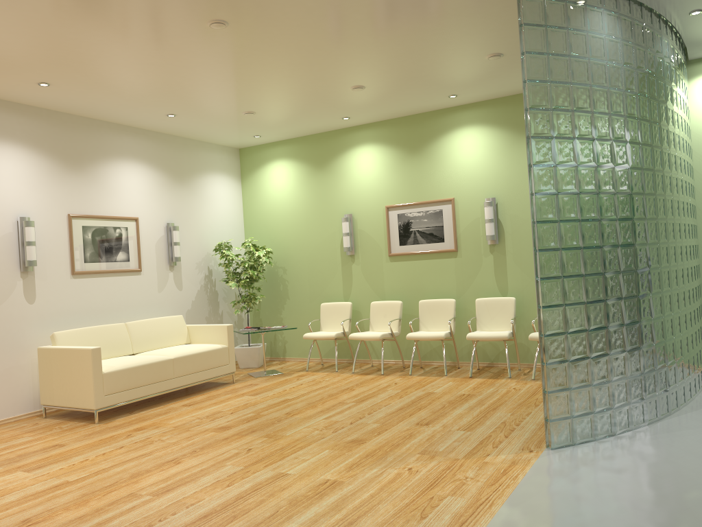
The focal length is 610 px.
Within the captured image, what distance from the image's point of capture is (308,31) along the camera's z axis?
5066mm

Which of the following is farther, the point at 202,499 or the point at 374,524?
the point at 202,499

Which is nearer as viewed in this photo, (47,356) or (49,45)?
(49,45)

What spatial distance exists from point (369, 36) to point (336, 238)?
389 centimetres

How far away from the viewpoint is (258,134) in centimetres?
871

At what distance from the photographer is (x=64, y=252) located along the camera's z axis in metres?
6.89

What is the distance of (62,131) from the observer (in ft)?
22.8

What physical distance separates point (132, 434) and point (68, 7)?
3.52 m

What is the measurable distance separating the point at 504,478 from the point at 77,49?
186 inches

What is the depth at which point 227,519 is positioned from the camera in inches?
134

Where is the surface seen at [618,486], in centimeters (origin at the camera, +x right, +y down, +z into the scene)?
(155, 129, 353)

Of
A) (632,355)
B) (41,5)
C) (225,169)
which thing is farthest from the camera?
(225,169)

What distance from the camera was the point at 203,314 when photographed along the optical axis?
8749 millimetres

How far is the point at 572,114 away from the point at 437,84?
2.68 meters

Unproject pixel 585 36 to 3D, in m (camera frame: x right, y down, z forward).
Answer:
(1.74, -1.68, 4.50)

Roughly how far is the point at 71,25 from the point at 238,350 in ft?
16.9

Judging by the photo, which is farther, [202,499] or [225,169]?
[225,169]

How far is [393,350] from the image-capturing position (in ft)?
27.5

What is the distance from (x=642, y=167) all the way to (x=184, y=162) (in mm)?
6033

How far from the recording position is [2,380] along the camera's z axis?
6200mm

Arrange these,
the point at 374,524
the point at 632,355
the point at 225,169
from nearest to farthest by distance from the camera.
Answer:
the point at 374,524
the point at 632,355
the point at 225,169

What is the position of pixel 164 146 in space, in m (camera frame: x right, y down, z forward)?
(-2.54, -1.59, 8.28)

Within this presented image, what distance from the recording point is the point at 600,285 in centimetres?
448
